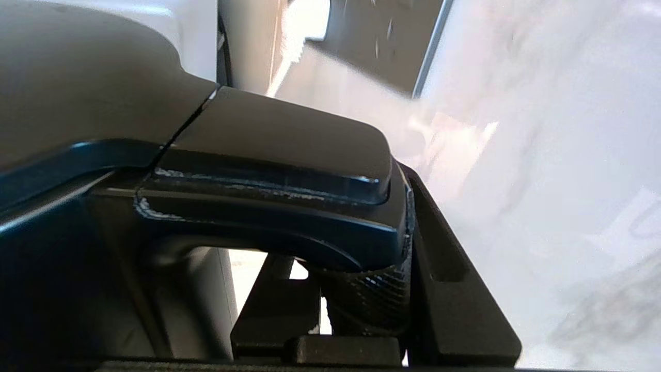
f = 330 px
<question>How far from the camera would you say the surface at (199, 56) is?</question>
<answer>39.6 cm</answer>
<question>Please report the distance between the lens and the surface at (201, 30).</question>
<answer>38.3 cm</answer>
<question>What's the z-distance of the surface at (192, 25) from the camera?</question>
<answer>37.5 cm</answer>
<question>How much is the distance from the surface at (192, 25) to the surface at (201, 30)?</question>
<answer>1.1 cm</answer>
